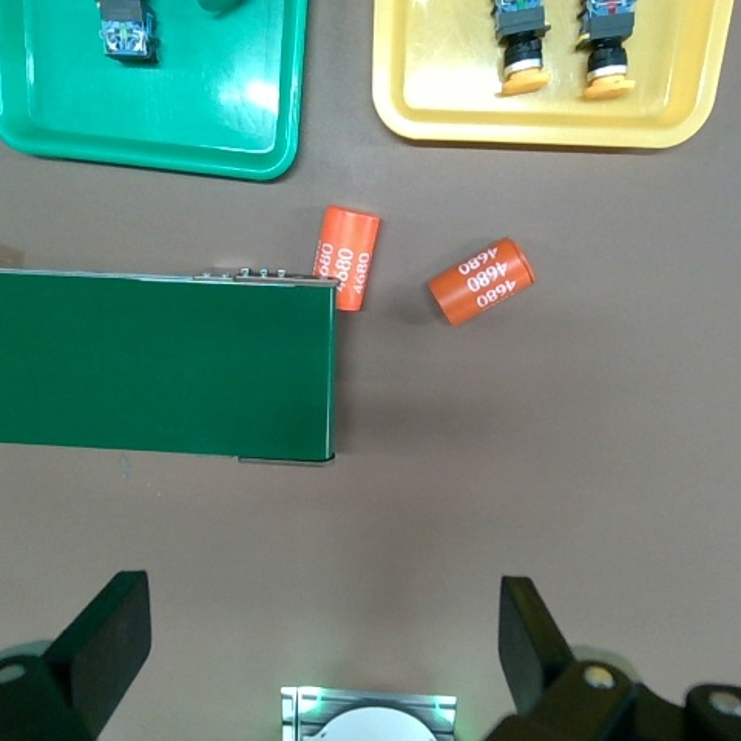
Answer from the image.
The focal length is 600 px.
Wrist-cam up/down from the tool axis toward the cylinder @ [494, 274]: up
the cylinder @ [494, 274] horizontal offset from tool tip: 4.6 inches right
the cylinder @ [494, 274] offset from fingertips along pointing direction: 13.5 inches
